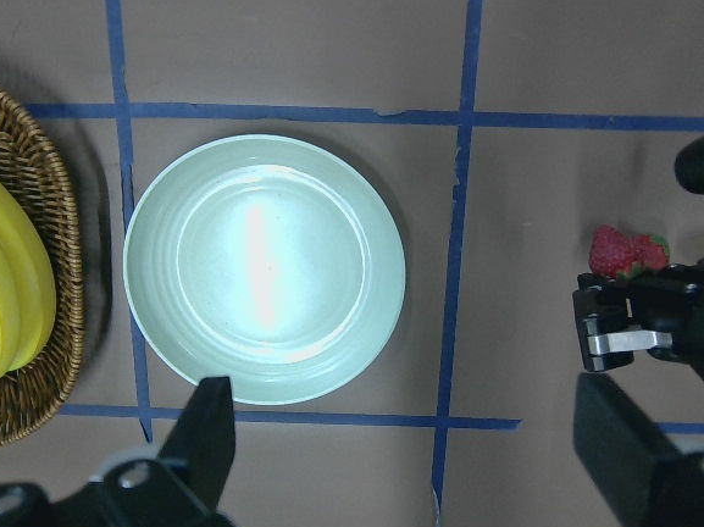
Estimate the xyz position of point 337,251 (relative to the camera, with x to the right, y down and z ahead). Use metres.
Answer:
(-0.011, -0.008, 0.411)

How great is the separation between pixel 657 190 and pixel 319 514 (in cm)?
36.7

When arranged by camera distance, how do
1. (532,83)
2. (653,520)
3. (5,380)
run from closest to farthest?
(653,520) < (532,83) < (5,380)

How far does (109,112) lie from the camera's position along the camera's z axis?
0.395m

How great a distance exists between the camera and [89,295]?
43.3 cm

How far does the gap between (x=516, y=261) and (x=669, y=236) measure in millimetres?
111

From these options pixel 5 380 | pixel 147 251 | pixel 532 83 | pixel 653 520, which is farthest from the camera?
pixel 5 380

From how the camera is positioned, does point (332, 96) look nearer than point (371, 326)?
Yes

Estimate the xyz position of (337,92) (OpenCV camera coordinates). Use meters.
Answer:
(-0.010, -0.117, 0.386)

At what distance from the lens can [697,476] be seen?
0.098 metres

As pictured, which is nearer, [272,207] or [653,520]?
[653,520]

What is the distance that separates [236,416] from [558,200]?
0.974ft

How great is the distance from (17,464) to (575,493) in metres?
0.461

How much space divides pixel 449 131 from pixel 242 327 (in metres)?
0.208

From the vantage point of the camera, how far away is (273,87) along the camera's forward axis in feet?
1.268

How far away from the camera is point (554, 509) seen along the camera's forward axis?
47.6 centimetres

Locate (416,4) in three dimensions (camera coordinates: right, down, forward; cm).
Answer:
(4.2, -17.0, 36.9)

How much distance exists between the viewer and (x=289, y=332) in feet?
1.406

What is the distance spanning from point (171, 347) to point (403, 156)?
0.217m

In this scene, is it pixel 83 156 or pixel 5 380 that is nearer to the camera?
pixel 83 156

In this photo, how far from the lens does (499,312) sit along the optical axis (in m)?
0.428

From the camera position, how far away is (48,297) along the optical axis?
39.7cm

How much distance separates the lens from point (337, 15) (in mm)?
373
